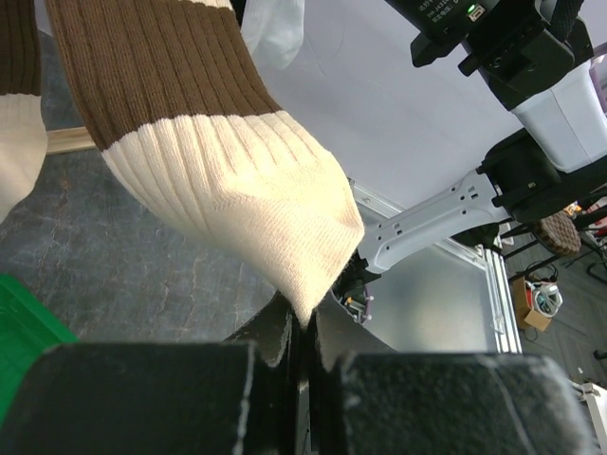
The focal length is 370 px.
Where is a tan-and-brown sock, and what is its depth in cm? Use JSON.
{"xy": [184, 120], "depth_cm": 11.9}
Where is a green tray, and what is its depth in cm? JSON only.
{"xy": [30, 329], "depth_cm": 41.1}
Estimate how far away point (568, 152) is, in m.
0.36
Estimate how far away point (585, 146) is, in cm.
35.0
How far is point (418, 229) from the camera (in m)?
0.49
